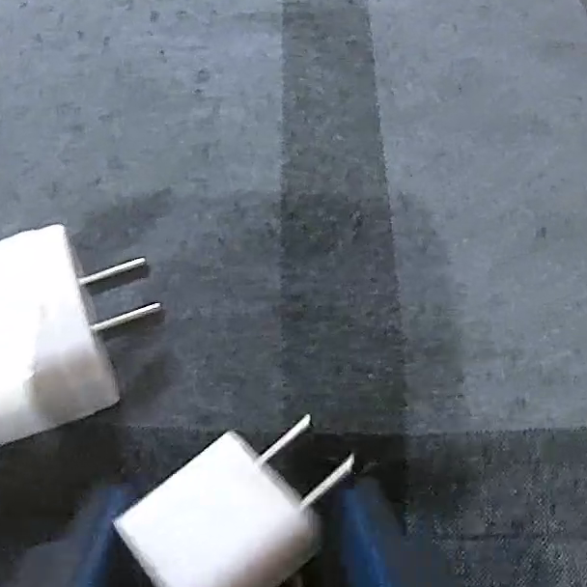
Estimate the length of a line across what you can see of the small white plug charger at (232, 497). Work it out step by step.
Real size ≈ 3.0 cm
Opposite edges: (198, 455), (294, 574)
Size in pixels = √((294 - 198)² + (574 - 455)²) = 153 px
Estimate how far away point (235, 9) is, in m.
0.17
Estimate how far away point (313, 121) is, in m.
0.15
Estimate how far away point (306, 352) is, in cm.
13.3
